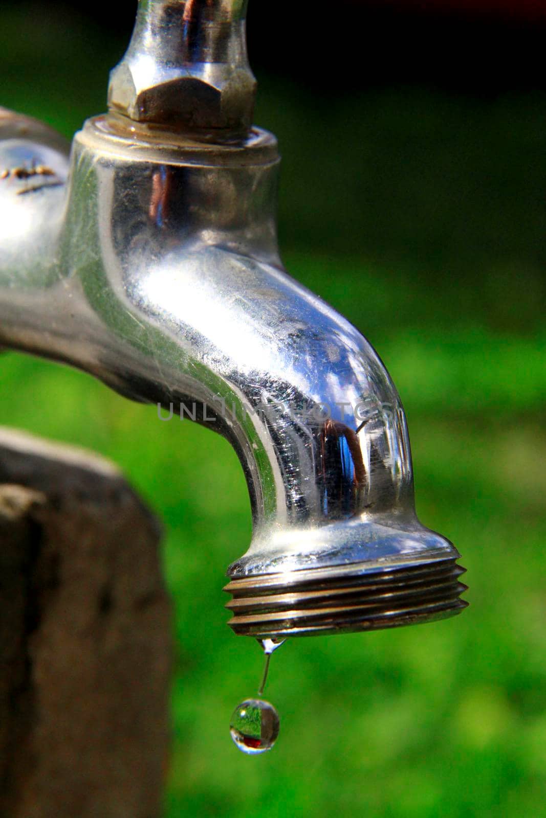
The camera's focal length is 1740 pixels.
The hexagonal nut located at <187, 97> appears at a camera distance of 18 cm.
